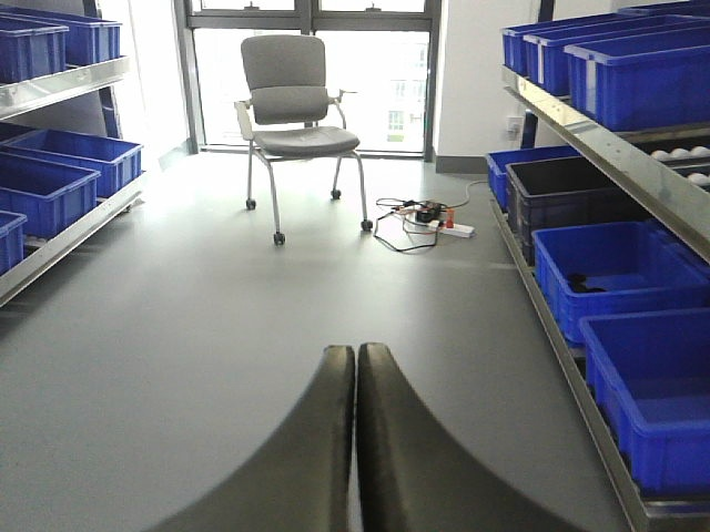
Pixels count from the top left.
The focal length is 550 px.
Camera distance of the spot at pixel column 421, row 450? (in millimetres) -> 77 millimetres, roughly.
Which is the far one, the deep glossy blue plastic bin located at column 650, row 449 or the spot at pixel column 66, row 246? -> Looks like the spot at pixel column 66, row 246.
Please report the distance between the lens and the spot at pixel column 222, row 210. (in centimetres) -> It's about 295.1 centimetres away.
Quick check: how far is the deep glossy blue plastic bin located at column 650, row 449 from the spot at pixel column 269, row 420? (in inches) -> About 36.2 inches apart.
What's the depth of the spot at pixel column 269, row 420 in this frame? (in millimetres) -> Estimated at 1483 millimetres.
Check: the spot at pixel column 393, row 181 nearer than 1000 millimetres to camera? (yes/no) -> no
